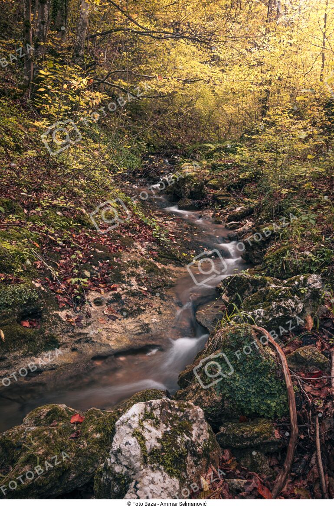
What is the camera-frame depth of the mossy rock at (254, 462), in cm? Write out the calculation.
Opposite edges: (232, 453), (269, 461)
True size parallel to the image plane ≈ 35.7 cm
Size in the image = √((269 - 232)² + (461 - 453)²) = 38 px
Focal length ≈ 300 px
Distance = focal length · true size / size in the image = 300 · 35.7 / 38 = 281.8 cm
